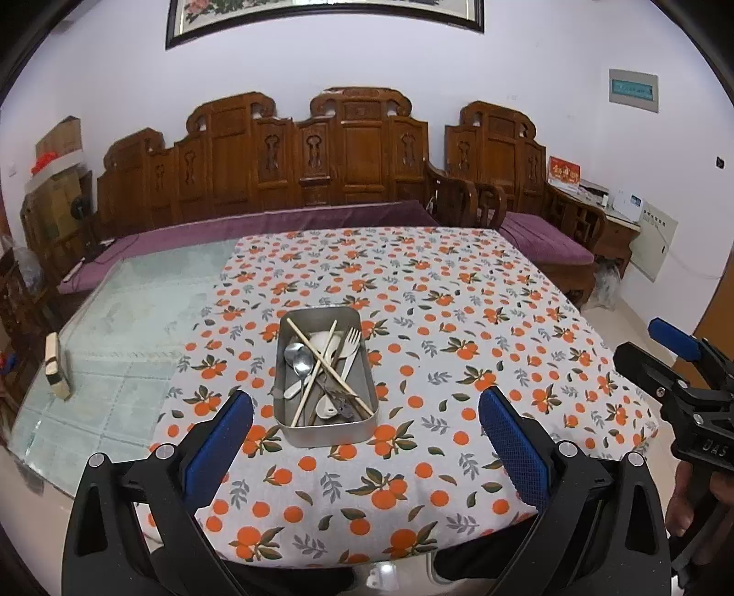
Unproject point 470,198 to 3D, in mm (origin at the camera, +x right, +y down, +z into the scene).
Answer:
(365, -399, 888)

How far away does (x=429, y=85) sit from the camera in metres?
1.130

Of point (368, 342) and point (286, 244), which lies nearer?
point (368, 342)

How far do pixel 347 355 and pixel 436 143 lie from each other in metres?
1.412

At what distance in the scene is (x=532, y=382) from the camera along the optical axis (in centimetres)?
38.9

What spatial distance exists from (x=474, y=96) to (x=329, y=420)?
5.633 ft

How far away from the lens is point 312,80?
107.3 centimetres

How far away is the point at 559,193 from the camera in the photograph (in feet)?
4.130

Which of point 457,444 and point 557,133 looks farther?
point 557,133

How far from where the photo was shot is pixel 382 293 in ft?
1.872

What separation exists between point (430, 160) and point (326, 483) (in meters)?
1.570

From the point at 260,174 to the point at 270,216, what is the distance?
264 mm

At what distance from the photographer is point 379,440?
32.5cm

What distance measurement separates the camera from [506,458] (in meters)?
0.083

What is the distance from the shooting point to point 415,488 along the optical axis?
0.274 m

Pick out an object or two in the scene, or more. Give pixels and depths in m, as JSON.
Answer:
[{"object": "silver metal spoon", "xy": [301, 360], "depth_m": 0.392}, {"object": "shiny metal box tray", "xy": [327, 380], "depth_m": 0.375}, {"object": "white spoon", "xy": [325, 405], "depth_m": 0.339}, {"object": "pale white fork", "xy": [350, 344], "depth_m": 0.430}]

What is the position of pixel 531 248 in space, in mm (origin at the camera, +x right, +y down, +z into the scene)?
(682, -261, 1005)

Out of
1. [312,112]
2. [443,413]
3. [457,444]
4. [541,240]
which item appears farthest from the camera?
[312,112]
